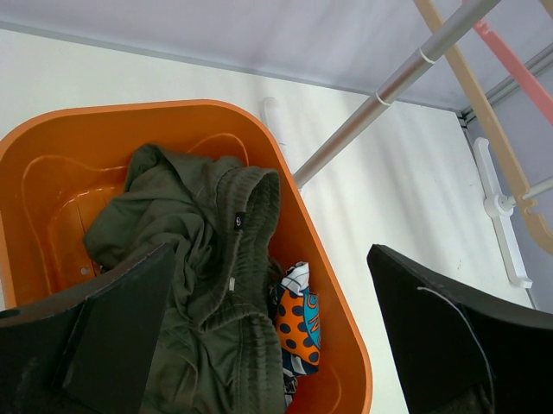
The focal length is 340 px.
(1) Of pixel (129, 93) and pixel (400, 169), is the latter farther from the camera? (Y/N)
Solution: Y
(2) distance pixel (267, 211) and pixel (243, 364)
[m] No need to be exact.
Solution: 0.16
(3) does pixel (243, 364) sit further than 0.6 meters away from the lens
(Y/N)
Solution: N
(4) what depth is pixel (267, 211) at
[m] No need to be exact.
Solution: 0.38
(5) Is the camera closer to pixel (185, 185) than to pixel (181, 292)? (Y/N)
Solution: N
